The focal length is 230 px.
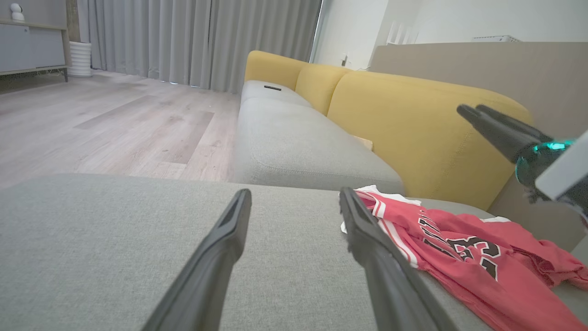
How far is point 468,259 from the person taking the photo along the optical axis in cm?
30.1

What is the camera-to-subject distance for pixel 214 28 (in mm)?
3072

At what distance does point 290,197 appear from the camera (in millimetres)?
433

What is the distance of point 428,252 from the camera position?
309mm

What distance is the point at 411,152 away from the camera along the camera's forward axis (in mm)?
835

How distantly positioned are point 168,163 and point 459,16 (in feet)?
6.340

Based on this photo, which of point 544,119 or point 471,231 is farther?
point 544,119

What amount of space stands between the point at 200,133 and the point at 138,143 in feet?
1.477

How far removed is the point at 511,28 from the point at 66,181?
1768 mm

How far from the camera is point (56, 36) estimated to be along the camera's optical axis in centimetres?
186.8

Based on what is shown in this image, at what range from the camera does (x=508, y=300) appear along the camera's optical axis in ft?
0.869

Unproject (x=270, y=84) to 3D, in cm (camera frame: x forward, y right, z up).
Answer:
(224.1, -23.7, 90.9)

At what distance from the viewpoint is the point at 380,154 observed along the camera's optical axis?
1.006 m

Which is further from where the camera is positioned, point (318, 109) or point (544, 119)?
point (318, 109)

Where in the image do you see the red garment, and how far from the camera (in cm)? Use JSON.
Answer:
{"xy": [528, 294], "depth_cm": 28.3}

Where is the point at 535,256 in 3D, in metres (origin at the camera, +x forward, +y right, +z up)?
(0.355, 0.406, -0.136)

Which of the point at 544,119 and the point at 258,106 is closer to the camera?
the point at 544,119

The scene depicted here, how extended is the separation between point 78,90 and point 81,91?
29 mm
